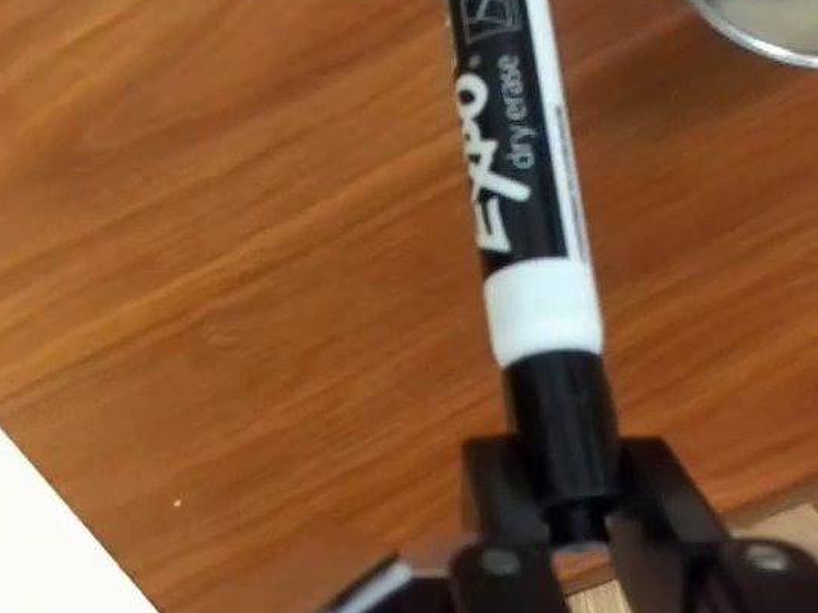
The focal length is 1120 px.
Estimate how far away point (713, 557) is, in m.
0.131
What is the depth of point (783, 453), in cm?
37.6
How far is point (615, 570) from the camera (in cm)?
15.5
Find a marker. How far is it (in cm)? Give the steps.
Position in the image: (526, 205)
Endpoints: (470, 201), (577, 184)
Span in the image = √((577 − 470)² + (201 − 184)²) = 108 px
Real span ≈ 1.6 cm
Depth = focal length × real span / span in the image = 1120 × 1.6 / 108 = 16.6 cm
